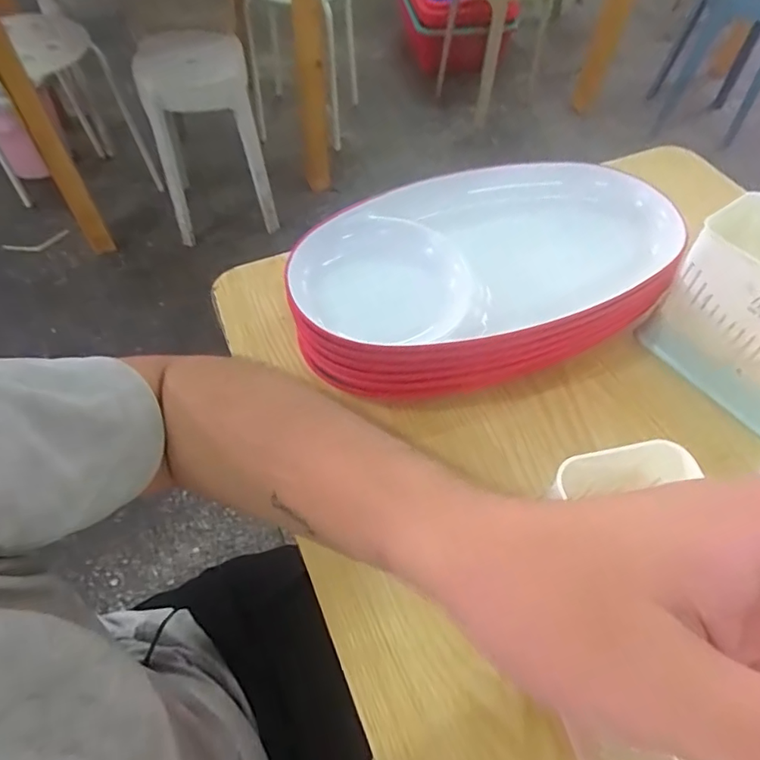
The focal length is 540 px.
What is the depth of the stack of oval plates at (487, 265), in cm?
44.8
